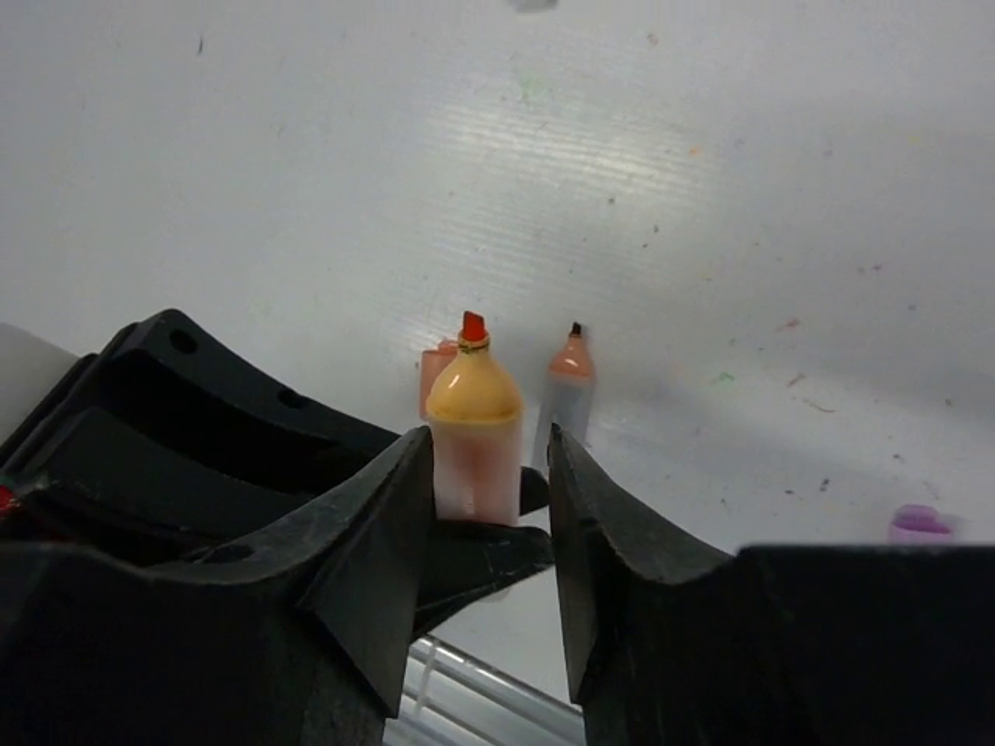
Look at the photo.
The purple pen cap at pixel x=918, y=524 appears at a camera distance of 27.2 cm.
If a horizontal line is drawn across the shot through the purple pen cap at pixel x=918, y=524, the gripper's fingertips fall above it.
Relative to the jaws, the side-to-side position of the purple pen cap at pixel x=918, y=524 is 18.9 cm right.
